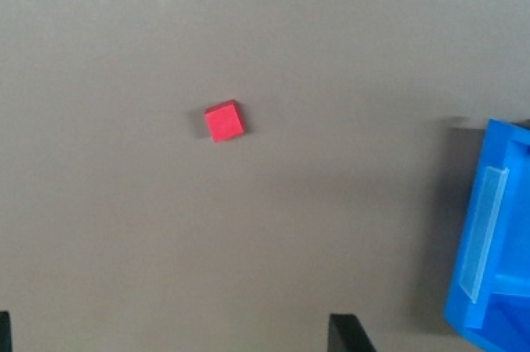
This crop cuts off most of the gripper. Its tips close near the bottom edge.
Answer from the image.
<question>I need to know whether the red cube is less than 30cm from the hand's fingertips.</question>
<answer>Nope.</answer>
